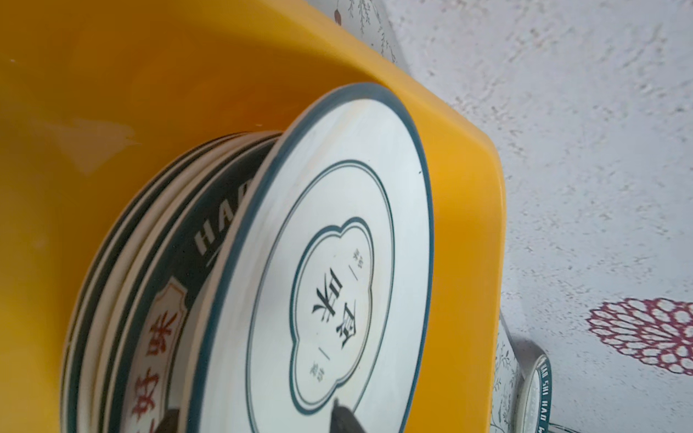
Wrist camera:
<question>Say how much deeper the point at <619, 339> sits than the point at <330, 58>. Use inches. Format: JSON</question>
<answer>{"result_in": 17.6}</answer>
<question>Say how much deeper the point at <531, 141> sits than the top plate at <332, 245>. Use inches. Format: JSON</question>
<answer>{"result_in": 9.7}</answer>
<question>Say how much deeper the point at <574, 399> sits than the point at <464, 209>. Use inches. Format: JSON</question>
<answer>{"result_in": 20.4}</answer>
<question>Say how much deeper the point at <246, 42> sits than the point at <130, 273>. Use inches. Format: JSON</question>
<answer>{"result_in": 1.0}</answer>
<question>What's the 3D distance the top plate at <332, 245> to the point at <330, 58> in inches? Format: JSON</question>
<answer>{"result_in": 2.5}</answer>
